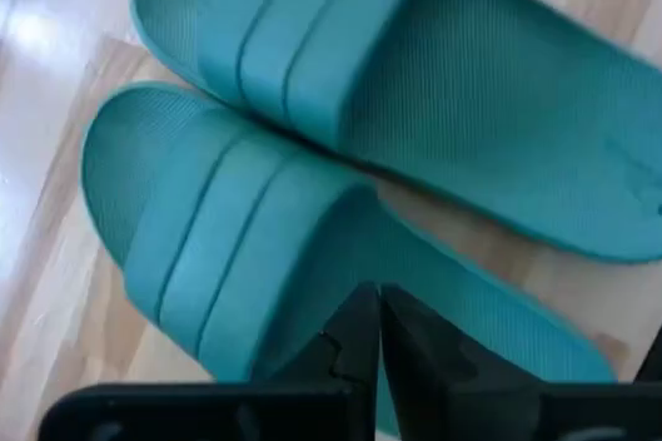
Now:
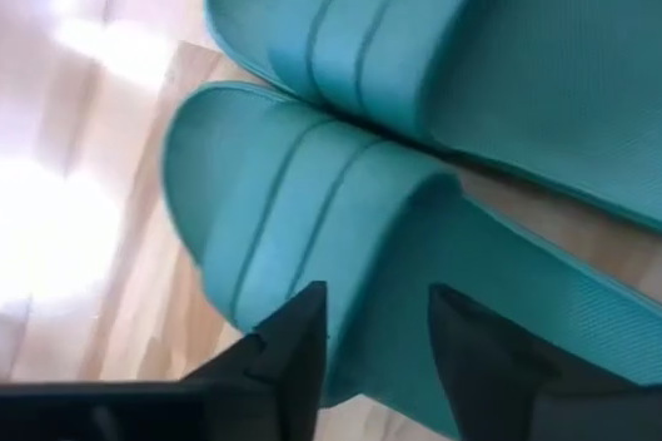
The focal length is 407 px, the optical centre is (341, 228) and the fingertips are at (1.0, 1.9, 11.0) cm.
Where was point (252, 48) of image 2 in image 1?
[181, 52]
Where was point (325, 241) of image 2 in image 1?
[252, 243]
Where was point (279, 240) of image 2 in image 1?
[206, 242]
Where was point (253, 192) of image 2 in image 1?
[181, 195]
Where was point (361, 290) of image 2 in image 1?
[285, 289]
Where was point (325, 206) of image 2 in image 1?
[253, 210]
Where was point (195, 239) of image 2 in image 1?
[117, 241]
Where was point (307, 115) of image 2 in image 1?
[235, 123]
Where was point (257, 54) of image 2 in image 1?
[186, 58]
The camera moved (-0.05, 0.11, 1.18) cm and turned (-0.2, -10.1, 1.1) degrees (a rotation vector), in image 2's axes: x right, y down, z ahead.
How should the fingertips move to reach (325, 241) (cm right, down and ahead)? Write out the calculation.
Same point in image 1: (252, 243)
Lens distortion: small
With the camera's turn undone = (252, 243) rotated by (0.2, 10.1, -1.1) degrees = (325, 242)
Parallax in y = 242 - 241 = 1 px, too small to triangulate
Estimated depth ~ 14.5 cm
Right of the camera = (x - centre x) * depth / focal length = (325 - 341) * 14.5 / 407 = -0.6 cm
Down from the camera = (y - centre y) * depth / focal length = (241 - 228) * 14.5 / 407 = 0.5 cm
Offset = (right, down, depth) - fingertips = (-0.6, 0.5, 14.5) - (1.0, 1.9, 11.0) = (-1.6, -1.4, 3.5) cm
If I closed now, would that point be between the fingertips? no
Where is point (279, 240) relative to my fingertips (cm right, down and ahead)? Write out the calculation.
Same point in image 1: (206, 242)
Lens distortion: small
With the camera's turn undone = (206, 242) rotated by (0.2, 10.1, -1.1) degrees = (282, 242)
Parallax in x = 282 - 279 = 3 px, too small to triangulate
Estimated depth ~ 15.4 cm
Right of the camera = (x - centre x) * depth / focal length = (279 - 341) * 15.4 / 407 = -2.3 cm
Down from the camera = (y - centre y) * depth / focal length = (240 - 228) * 15.4 / 407 = 0.5 cm
Offset = (right, down, depth) - fingertips = (-2.3, 0.5, 15.4) - (1.0, 1.9, 11.0) = (-3.3, -1.4, 4.4) cm
If I closed now, would that point be between the fingertips? no
